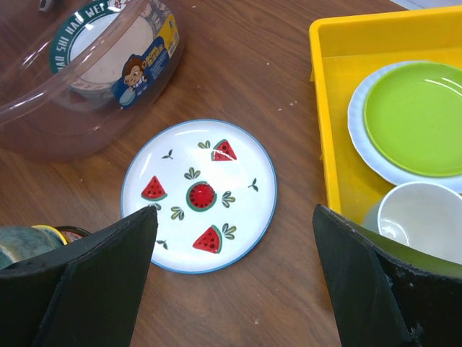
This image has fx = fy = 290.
Which way should someone move the white cup so it appears centred left-to-right in the photo, with the camera unchanged? Return JSON.
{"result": "left"}

I'm trying to figure out the layout here. Is the plate seen at (206, 173) on the left or the right of the white cup in the photo? Return JSON.
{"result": "left"}

